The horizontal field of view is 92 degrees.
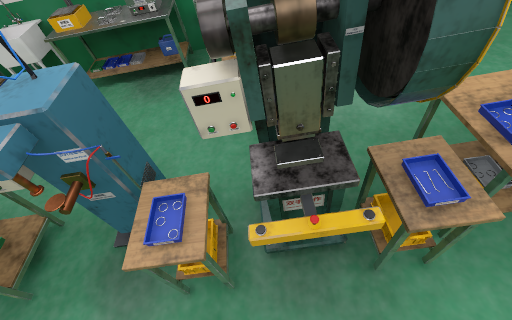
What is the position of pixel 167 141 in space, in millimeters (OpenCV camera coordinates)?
(-992, -207, 2786)

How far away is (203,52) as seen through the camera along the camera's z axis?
3.983 m

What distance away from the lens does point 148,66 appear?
11.625ft

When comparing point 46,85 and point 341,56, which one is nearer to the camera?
point 341,56

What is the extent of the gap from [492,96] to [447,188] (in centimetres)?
67.6

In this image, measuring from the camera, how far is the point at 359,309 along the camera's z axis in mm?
1544

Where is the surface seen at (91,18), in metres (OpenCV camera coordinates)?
(-2.193, -1.886, 3.315)

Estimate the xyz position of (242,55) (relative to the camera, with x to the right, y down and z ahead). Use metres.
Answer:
(-0.043, -0.332, 0.790)

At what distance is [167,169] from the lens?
2.522 meters

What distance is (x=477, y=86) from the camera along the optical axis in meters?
1.448

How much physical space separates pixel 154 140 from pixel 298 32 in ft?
7.976

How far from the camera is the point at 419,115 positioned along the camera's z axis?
246.1 cm

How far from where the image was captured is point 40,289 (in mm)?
1937

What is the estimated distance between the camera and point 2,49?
3.249m

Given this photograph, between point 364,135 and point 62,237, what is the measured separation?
2.923 metres

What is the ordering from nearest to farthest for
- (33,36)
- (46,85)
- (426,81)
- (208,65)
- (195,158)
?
(426,81), (208,65), (46,85), (195,158), (33,36)

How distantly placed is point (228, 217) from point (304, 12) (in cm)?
167.0

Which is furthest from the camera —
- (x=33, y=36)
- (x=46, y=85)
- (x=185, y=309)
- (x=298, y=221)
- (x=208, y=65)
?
(x=33, y=36)

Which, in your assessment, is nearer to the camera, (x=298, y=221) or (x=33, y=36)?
(x=298, y=221)

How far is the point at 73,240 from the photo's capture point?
216.8 centimetres

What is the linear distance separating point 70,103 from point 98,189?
1.908ft

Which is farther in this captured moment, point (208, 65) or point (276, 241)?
point (276, 241)

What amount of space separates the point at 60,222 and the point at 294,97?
96.55 inches
